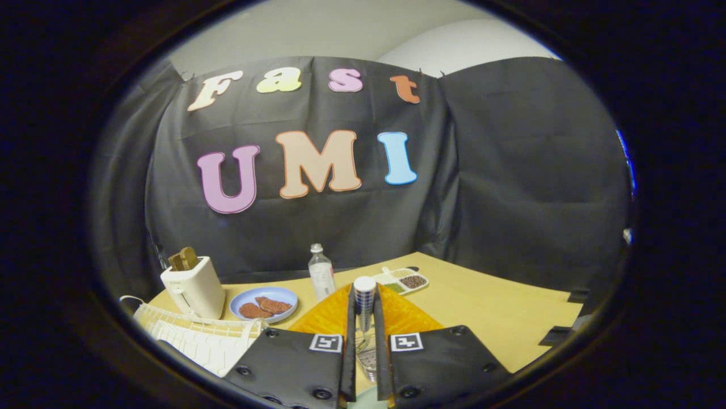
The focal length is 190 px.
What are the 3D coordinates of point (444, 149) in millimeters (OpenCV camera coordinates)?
(472, -435, 992)

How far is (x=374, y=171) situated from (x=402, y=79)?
804mm

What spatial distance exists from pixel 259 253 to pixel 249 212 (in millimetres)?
212

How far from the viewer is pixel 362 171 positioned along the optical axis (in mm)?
863

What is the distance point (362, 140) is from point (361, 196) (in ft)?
1.053

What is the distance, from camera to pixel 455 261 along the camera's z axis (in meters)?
1.090

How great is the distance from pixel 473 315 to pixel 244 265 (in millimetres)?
889

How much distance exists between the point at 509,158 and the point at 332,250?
105.2 centimetres

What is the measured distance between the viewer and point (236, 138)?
0.623m

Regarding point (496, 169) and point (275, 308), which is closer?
point (275, 308)

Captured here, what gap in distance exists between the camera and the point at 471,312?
314mm

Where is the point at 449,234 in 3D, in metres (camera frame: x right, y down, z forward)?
(0.487, 0.150, 1.012)

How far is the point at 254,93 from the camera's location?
617mm

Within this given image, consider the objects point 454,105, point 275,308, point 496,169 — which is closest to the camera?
point 275,308

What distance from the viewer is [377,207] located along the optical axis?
35.20 inches

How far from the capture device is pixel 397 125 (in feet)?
2.994

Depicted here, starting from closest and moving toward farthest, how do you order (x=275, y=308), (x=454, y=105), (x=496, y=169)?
(x=275, y=308) < (x=496, y=169) < (x=454, y=105)

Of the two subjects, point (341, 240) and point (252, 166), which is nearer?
point (252, 166)

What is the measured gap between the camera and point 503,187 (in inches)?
30.71

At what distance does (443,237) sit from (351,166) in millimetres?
671

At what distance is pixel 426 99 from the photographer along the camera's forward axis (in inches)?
37.24

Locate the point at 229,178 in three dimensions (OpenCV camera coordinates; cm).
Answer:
(-59.8, -16.7, 63.6)

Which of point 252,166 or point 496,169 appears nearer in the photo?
point 252,166
